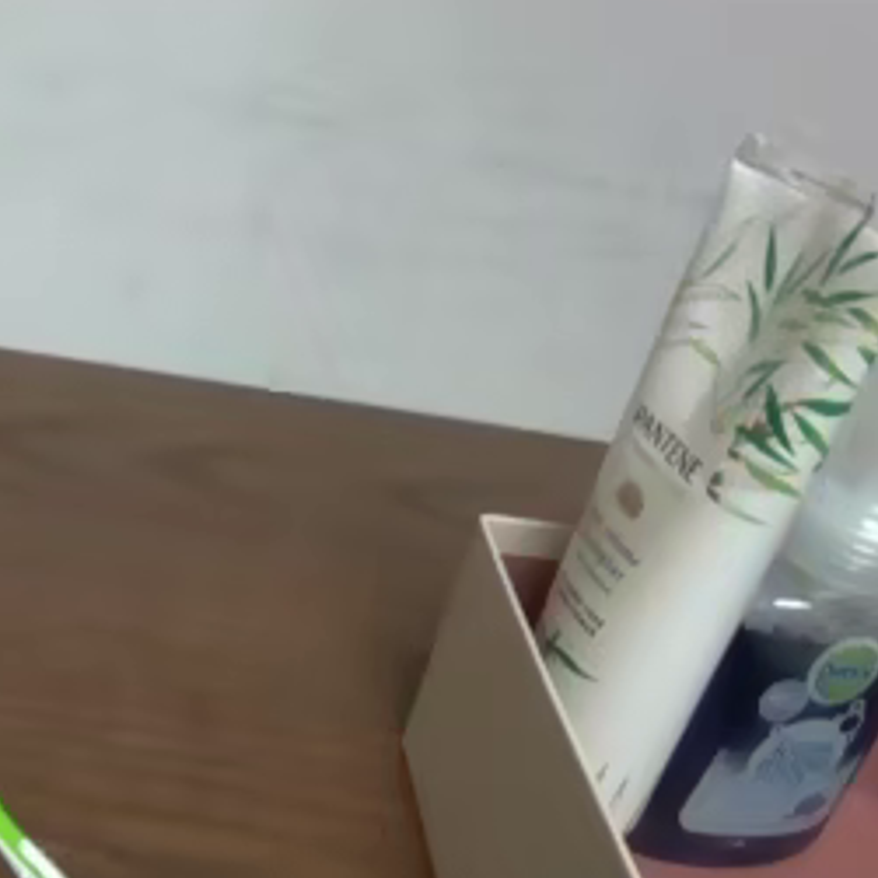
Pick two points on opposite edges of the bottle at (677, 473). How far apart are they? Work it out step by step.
Actual size ~ 4.8 cm
Endpoints: (614, 442), (786, 528)
Apparent size = sqrt((786 - 614)**2 + (528 - 442)**2) = 192 px
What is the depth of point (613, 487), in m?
0.296
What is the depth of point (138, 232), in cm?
56.9
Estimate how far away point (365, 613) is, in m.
0.456
